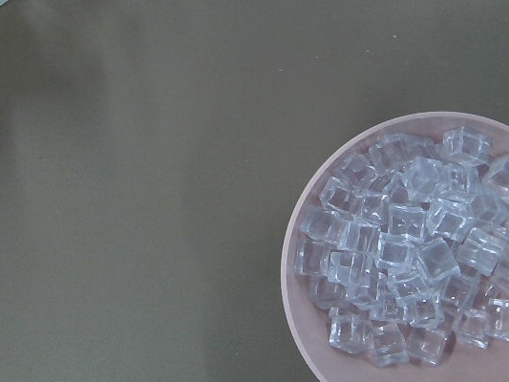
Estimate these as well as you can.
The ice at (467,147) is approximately 30 millimetres in width.
